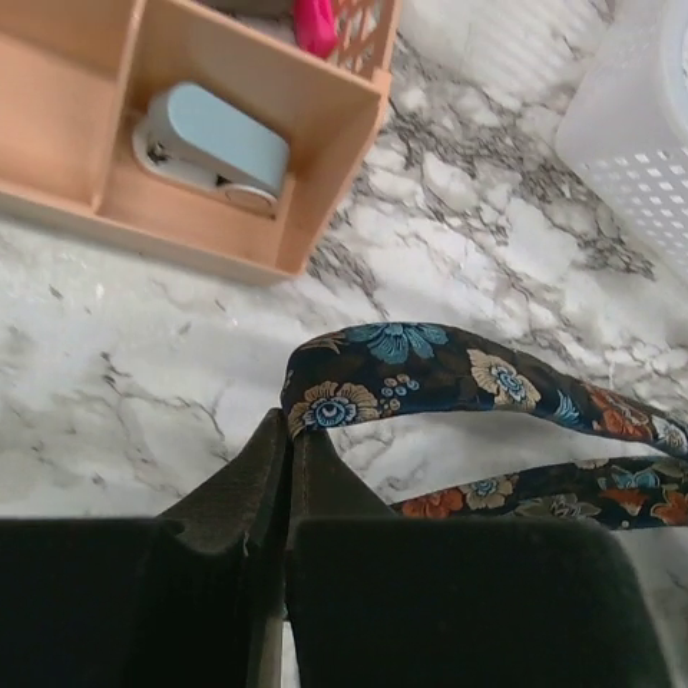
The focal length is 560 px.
how far is the stapler @ <209, 144> off the gripper centerline, left or right? No need to be exact. Reply in plain English. Laterally, the stapler @ <209, 144> lies away from the gripper tips by 35 mm left.
Along the gripper's pointing direction, would the stapler @ <209, 144> lie beyond a 230 mm advance? nope
